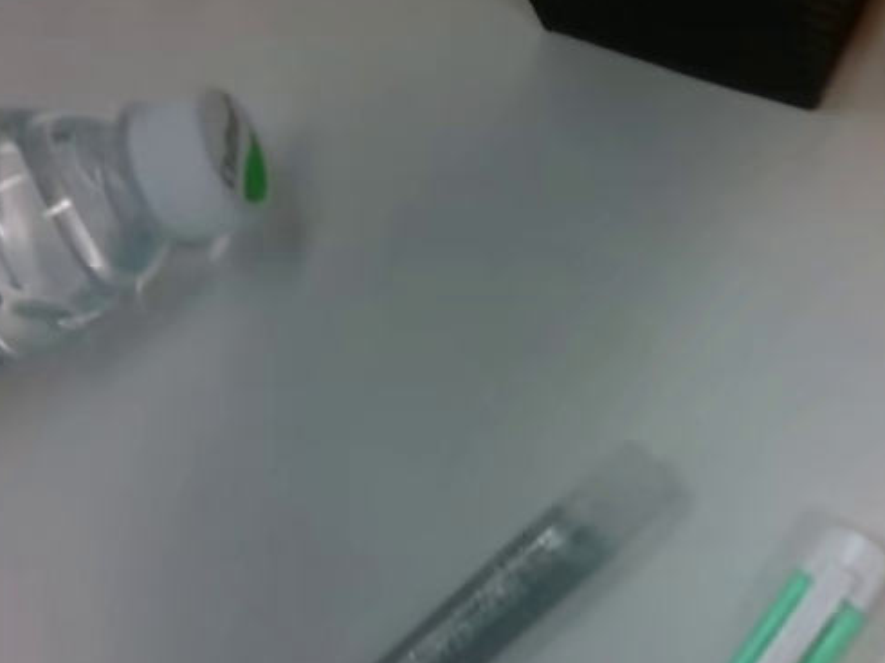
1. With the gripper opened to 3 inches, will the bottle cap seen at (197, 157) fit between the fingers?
yep
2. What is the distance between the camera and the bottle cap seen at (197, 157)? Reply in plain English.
It's about 9.2 inches away.
